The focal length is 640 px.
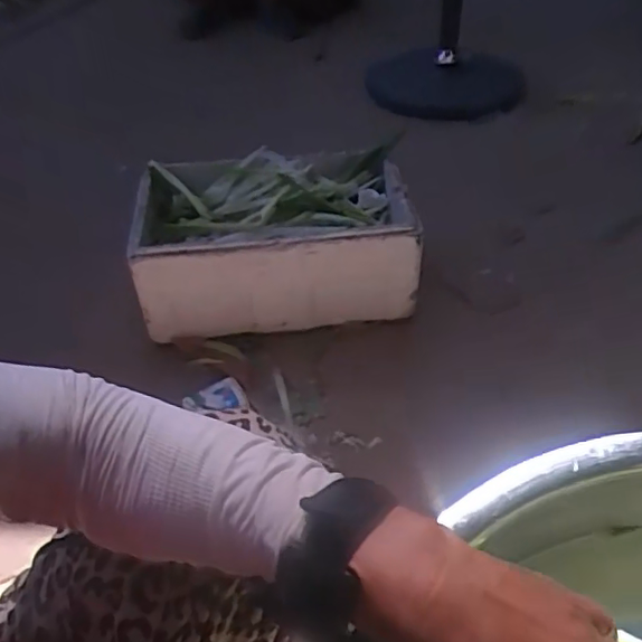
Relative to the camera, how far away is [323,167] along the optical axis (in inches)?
51.45

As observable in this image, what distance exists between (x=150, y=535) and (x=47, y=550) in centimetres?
11.5

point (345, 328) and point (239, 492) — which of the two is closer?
point (239, 492)

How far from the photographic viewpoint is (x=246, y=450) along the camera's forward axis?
31.0 centimetres

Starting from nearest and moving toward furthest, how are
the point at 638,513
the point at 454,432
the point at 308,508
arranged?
1. the point at 308,508
2. the point at 638,513
3. the point at 454,432

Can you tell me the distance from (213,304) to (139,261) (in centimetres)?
15.7

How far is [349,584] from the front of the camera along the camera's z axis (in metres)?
0.263

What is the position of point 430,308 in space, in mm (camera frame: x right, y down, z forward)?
(196, -23, 1158)

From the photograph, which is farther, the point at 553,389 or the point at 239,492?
the point at 553,389

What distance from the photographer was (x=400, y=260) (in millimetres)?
1069

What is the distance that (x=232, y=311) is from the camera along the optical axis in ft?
3.597

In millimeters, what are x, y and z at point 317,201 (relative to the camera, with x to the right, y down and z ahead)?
(-7, -210, 1135)

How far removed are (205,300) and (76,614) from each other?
29.57 inches

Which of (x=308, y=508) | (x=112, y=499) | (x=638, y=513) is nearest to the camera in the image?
(x=308, y=508)

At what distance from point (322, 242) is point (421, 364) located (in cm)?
28.4

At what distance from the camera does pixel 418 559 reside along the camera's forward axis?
0.864 feet

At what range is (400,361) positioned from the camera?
111.0 centimetres

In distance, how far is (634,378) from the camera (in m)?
1.211

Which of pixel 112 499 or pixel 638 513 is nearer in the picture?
pixel 112 499

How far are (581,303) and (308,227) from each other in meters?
0.582

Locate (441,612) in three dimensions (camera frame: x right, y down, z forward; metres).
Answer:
(0.047, 0.114, 0.253)

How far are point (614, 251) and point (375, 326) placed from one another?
630 millimetres

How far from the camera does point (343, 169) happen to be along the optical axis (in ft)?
4.277
